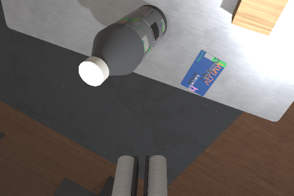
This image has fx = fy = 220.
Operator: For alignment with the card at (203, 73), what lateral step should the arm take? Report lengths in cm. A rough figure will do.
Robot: 9 to the right
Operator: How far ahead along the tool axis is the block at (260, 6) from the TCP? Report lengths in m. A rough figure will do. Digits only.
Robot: 0.22
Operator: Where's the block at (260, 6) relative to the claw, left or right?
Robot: right
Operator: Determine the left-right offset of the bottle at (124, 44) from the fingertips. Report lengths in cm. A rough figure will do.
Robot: 3 to the left
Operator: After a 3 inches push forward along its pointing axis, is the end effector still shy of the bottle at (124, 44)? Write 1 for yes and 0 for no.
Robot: 1
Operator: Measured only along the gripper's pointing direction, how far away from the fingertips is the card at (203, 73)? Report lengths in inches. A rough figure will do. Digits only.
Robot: 11
